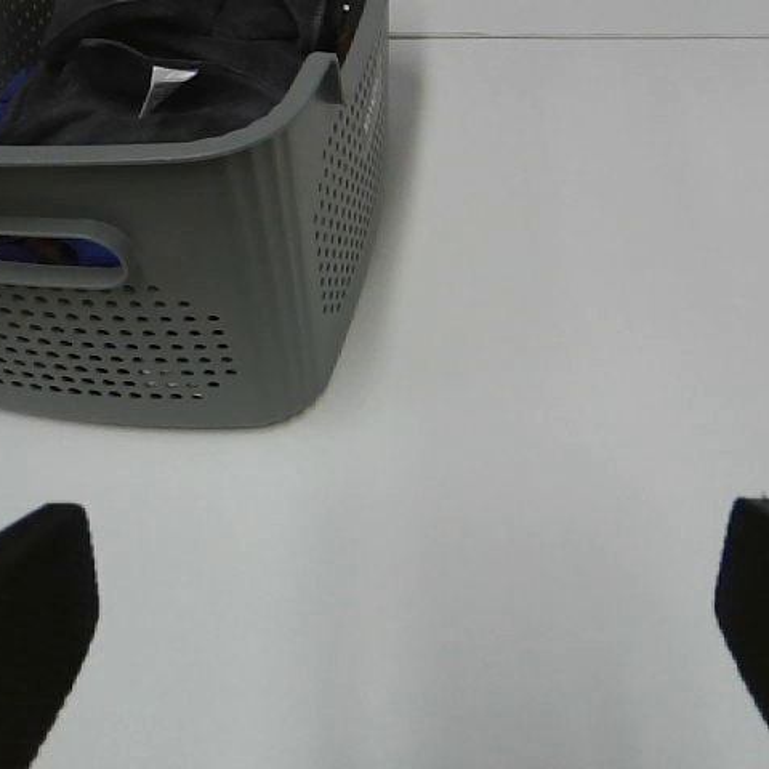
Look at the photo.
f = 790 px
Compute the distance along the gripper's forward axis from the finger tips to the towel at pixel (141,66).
around 38.4 centimetres
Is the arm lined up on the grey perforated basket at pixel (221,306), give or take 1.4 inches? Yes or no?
no
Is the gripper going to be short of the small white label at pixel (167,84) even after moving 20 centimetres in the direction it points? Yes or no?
yes
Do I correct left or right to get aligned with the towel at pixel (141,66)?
left
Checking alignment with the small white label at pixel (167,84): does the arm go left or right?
left
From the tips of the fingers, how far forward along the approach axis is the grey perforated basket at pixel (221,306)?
around 22.9 centimetres
